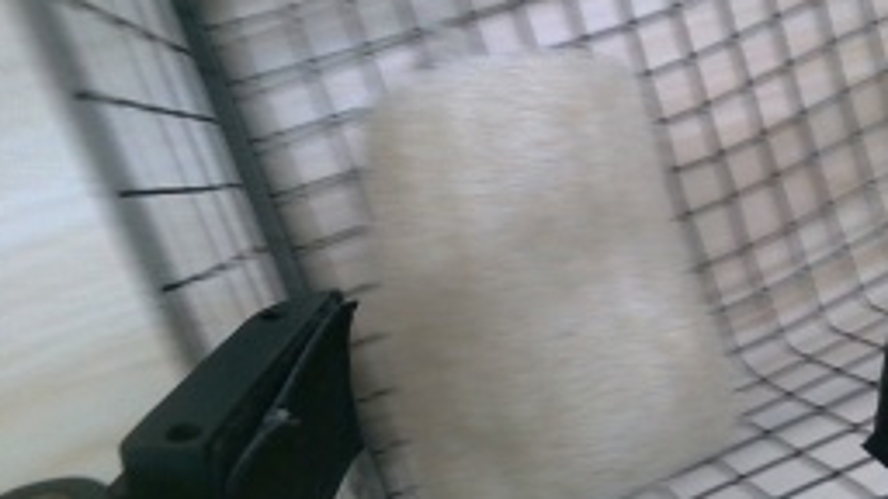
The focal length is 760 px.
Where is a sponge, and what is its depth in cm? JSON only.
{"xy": [553, 348], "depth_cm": 12.6}
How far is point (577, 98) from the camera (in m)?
0.128
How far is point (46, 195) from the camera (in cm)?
16.5
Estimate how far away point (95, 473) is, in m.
0.175
